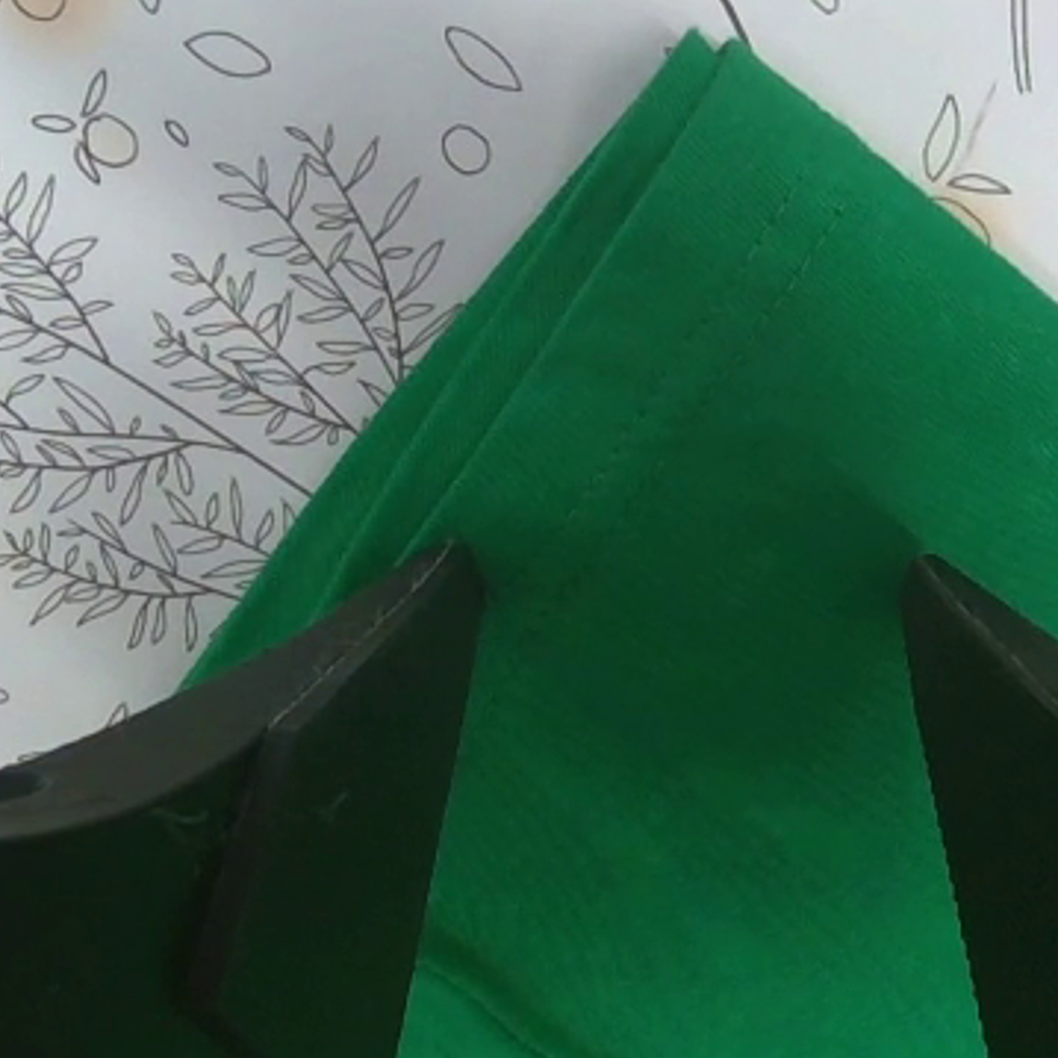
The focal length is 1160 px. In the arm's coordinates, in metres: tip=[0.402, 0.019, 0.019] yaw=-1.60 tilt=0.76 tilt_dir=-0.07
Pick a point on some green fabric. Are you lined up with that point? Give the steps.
Green fabric: pixel (750, 378)
Where the gripper would land if lowered vertically: (678, 574)
Error right in the image ≈ 0.009 m
Error up in the image ≈ 0.025 m
Image right, in the arm's axes = (cos(yaw), sin(yaw)) = (cos(-1.60), sin(-1.60)) = (-0.029, -1.000)
Image up, in the arm's axes = (-sin(yaw), cos(yaw)) = (1.000, -0.029)
Move = error right * image right + error up * image up = 0.009 * (-0.029, -1.000) + 0.025 * (1.000, -0.029) = (0.025, -0.010) m
Target = tip + move = (0.402, 0.019) + (0.025, -0.010) = (0.427, 0.009) m
Length of the move = sqrt(0.025^2 + (-0.010)^2) = 0.027 m
Lined up (within 0.02 m)? 0.027 >= 0.02, so no
